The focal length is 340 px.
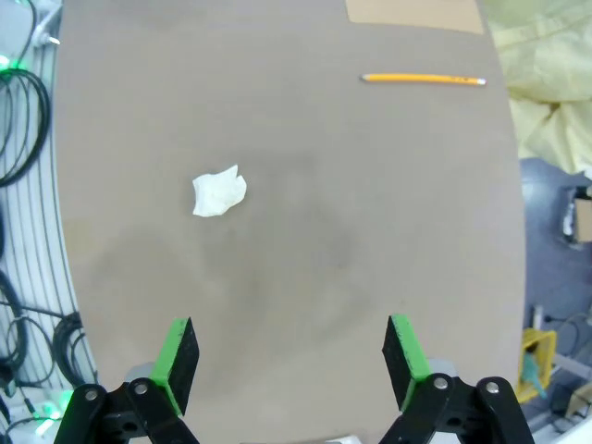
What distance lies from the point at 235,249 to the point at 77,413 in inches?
11.28

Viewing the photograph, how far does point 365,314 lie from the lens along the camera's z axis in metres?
0.380

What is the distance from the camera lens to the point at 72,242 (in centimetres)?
33.3

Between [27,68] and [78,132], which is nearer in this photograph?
[78,132]

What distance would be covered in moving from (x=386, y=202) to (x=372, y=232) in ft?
0.125

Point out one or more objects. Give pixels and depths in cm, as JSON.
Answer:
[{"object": "pencil", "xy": [424, 79], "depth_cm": 35.9}, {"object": "crumpled paper", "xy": [218, 192], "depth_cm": 32.2}]

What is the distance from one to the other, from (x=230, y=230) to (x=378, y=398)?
11.14 inches

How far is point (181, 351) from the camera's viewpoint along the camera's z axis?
11.0 cm

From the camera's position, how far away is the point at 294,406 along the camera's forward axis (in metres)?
0.381

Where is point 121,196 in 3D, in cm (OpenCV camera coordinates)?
(-19.3, -3.8, 33.7)

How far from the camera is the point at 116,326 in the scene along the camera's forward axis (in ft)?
1.139

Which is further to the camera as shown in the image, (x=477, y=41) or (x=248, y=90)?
(x=477, y=41)

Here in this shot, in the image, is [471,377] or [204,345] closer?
[204,345]

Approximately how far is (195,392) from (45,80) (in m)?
0.563

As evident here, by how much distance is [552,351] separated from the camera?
1263 mm

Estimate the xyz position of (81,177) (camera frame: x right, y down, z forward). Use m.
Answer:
(-0.246, -0.062, 0.328)

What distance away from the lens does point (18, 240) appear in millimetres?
450

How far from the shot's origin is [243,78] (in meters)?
0.341
